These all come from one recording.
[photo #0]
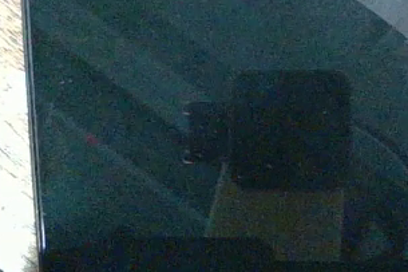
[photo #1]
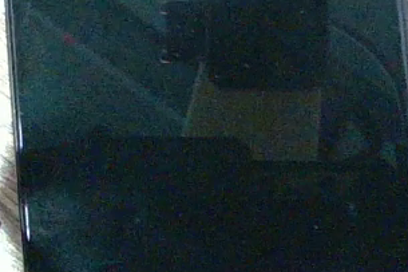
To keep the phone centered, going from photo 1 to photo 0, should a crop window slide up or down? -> down
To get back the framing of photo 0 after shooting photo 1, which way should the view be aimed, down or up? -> up
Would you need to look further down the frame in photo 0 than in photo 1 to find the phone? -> yes
